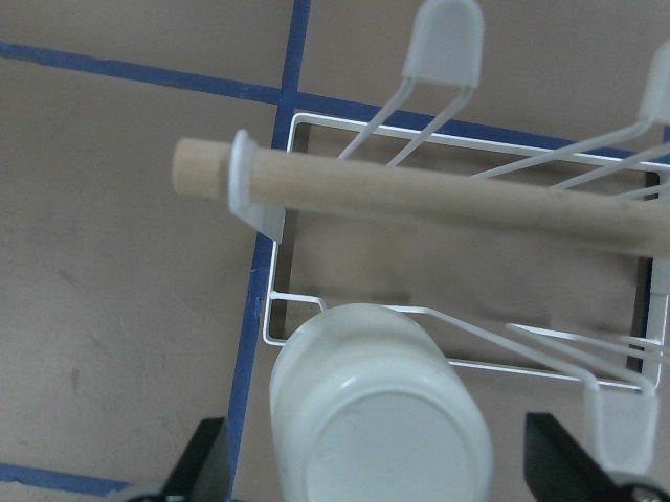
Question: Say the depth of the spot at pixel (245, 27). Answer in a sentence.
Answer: The spot at pixel (245, 27) sits about 11.4 inches away.

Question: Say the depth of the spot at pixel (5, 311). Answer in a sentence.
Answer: The spot at pixel (5, 311) sits about 10.9 inches away.

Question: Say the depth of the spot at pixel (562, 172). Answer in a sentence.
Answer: The spot at pixel (562, 172) sits about 11.5 inches away.

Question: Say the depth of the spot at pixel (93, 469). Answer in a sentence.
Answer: The spot at pixel (93, 469) sits about 10.8 inches away.

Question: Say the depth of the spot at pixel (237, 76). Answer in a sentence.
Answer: The spot at pixel (237, 76) sits about 11.3 inches away.

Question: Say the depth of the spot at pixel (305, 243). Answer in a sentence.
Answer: The spot at pixel (305, 243) sits about 11.2 inches away.

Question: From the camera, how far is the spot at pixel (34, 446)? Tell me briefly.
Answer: Depth: 10.8 inches.

